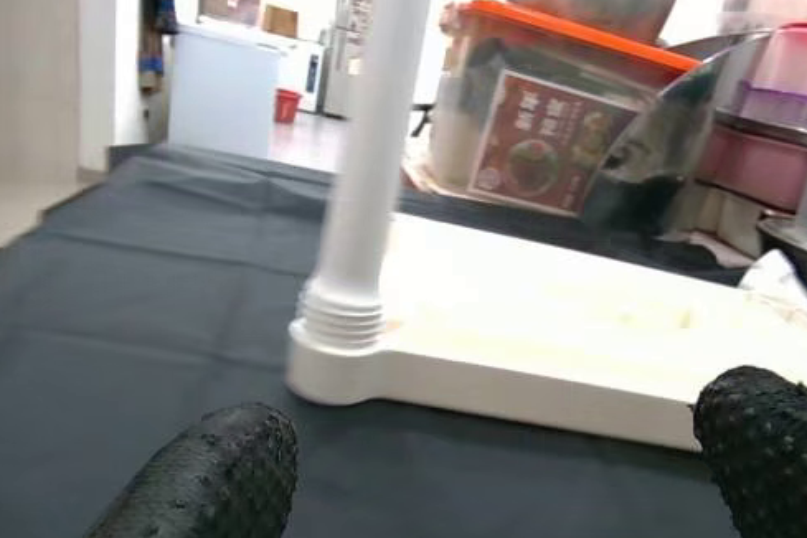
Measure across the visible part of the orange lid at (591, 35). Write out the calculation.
Real size ≈ 37.2 cm
Edge pixels: (469, 3), (697, 64)
Size in pixels = √((697 - 469)² + (64 - 3)²) = 236 px
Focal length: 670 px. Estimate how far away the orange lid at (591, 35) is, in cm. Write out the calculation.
Depth = focal length · real size / size in pixels = 670 · 37.2 / 236 = 105.6 cm
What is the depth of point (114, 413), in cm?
32.1
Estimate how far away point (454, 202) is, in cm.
97.2
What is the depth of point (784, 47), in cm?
114.2
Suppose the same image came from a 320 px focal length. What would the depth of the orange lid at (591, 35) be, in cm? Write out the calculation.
Depth = focal length · real size / size in pixels = 320 · 37.2 / 236 = 50.4 cm
